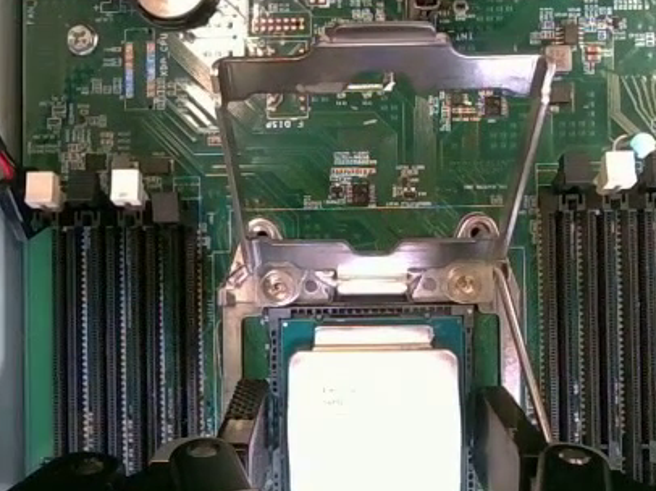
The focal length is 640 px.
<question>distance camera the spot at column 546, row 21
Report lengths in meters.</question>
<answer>0.161m or so.</answer>
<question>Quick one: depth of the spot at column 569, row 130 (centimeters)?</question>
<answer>Its depth is about 16.2cm.</answer>
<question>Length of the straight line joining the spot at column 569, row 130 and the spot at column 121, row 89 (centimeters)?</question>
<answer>It's about 11.7cm.</answer>
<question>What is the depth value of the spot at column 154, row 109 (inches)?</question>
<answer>6.5in.</answer>
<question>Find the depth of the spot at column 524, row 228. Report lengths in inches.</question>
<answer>Close to 6.4in.</answer>
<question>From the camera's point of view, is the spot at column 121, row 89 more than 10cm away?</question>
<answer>yes</answer>
